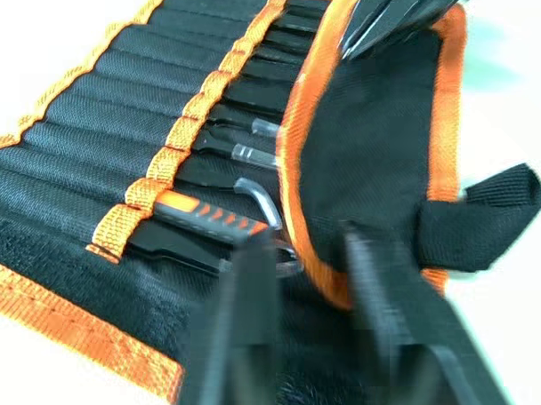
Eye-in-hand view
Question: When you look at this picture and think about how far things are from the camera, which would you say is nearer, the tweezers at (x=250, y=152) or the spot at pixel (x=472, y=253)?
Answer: The spot at pixel (x=472, y=253)

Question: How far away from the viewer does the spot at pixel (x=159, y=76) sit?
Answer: Approx. 15.5 centimeters

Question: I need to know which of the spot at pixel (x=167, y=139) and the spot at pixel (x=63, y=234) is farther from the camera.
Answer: The spot at pixel (x=167, y=139)

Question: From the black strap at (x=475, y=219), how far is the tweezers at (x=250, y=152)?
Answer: Approx. 7.6 centimeters

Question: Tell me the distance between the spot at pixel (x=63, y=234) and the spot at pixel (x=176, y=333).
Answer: Approx. 4.6 centimeters

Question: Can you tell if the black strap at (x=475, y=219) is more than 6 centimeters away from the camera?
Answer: Yes

